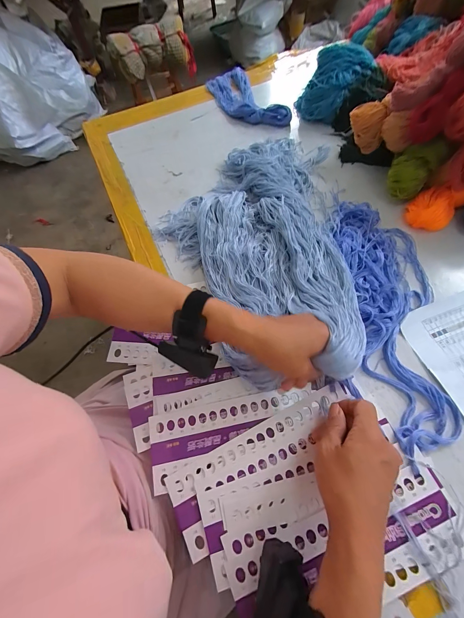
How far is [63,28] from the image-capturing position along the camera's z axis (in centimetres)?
166.9

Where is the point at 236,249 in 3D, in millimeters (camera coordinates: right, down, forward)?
(7, -92, 411)

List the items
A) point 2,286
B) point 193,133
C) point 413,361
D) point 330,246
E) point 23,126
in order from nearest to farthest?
1. point 2,286
2. point 413,361
3. point 330,246
4. point 193,133
5. point 23,126

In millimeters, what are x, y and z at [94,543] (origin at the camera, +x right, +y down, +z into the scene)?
(-91, 156, 176)

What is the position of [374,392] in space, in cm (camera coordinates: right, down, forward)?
(18.5, 10.9, 34.3)

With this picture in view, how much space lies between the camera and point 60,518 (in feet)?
0.539

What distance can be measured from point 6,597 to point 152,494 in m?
0.196

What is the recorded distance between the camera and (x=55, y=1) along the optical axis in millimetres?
1529

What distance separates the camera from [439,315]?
0.382 m

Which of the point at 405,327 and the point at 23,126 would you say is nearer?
the point at 405,327

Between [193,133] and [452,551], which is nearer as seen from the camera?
[452,551]

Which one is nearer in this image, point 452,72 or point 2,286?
point 2,286

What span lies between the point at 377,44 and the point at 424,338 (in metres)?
0.769

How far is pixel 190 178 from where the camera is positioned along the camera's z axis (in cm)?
55.5

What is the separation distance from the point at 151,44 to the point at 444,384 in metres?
1.785

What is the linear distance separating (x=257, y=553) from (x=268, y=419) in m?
0.129

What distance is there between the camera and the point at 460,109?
0.372 metres

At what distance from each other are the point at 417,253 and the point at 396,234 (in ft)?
0.155

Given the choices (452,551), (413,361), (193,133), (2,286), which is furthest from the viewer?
(193,133)

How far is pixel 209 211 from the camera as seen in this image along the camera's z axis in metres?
0.460

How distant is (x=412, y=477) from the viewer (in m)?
0.295

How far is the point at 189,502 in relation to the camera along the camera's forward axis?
298mm

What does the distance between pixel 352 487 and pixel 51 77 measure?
236.7 centimetres
